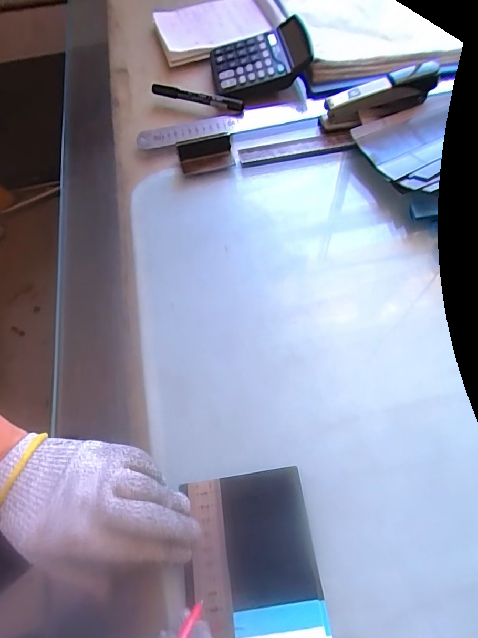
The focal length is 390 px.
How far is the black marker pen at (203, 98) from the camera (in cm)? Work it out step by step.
Edges: (151, 87), (244, 107)
Physical size across the view ≈ 14.2 cm
Size in pixels = √((244 - 151)² + (107 - 87)²) = 95 px
Distance = focal length · physical size / size in pixels = 390 · 14.2 / 95 = 58.3 cm
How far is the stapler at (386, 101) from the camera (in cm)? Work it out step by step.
Edges: (318, 118), (439, 77)
Physical size across the view ≈ 17.6 cm
Size in pixels = √((439 - 318)² + (118 - 77)²) = 128 px
Distance = focal length · physical size / size in pixels = 390 · 17.6 / 128 = 53.6 cm
